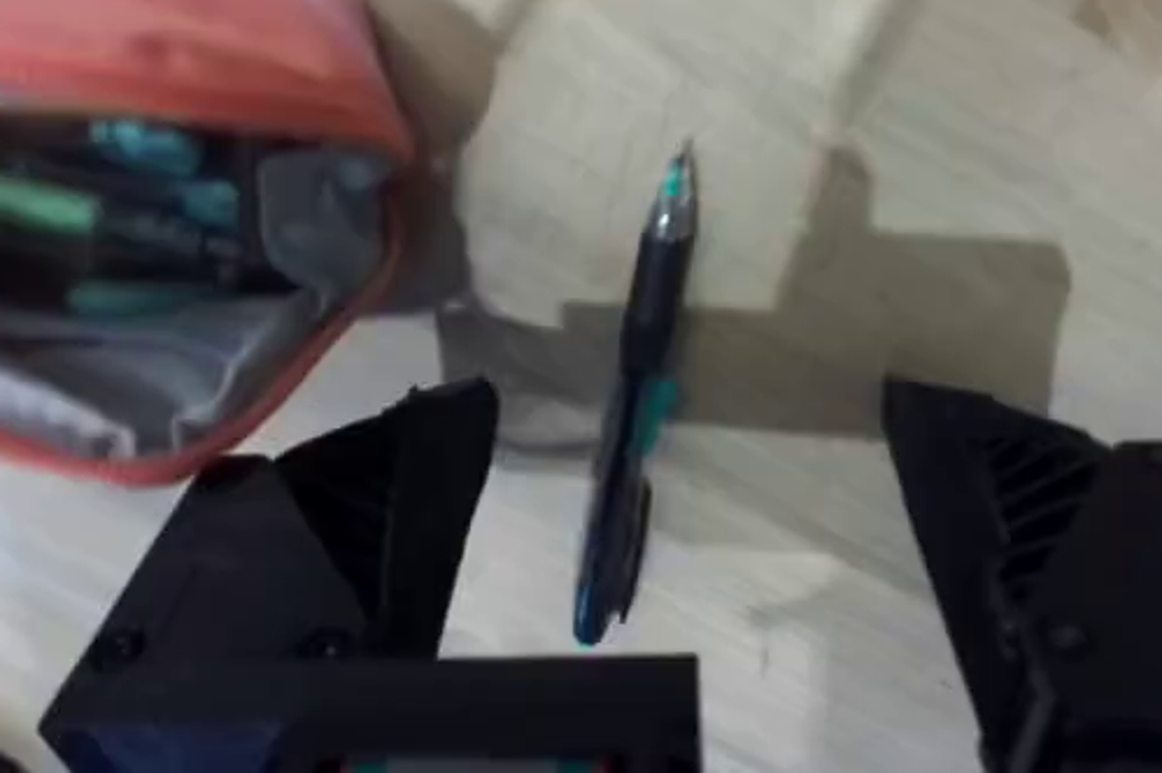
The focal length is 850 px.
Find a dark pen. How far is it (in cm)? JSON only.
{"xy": [641, 401], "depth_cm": 21.2}
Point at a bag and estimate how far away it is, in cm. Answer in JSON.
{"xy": [154, 31], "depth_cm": 12.6}
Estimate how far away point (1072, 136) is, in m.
0.175
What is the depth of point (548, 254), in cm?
20.6
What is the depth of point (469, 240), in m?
0.208
